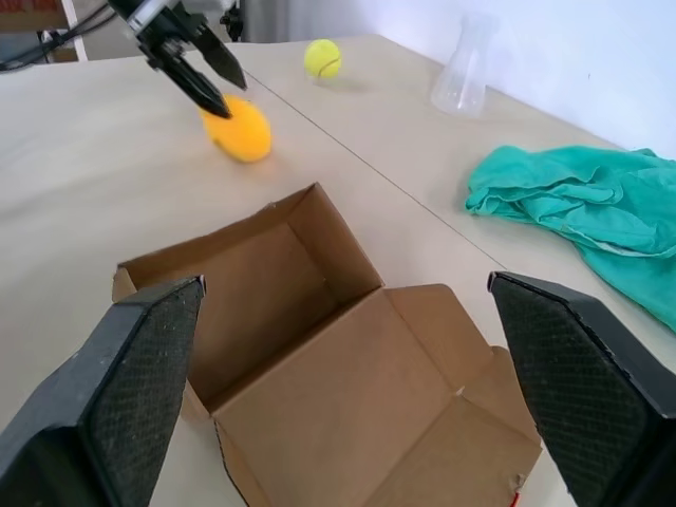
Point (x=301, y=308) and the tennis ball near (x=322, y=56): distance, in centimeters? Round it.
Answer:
My estimate is 46 centimeters.
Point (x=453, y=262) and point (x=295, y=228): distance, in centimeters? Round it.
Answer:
My estimate is 16 centimeters.
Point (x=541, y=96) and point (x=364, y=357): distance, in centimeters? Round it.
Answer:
My estimate is 63 centimeters.
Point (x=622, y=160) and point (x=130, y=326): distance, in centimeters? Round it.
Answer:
My estimate is 56 centimeters.
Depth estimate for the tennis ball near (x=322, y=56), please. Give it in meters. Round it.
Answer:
About 0.62 meters.
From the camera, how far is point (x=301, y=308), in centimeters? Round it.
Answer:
Roughly 31 centimeters from the viewpoint.
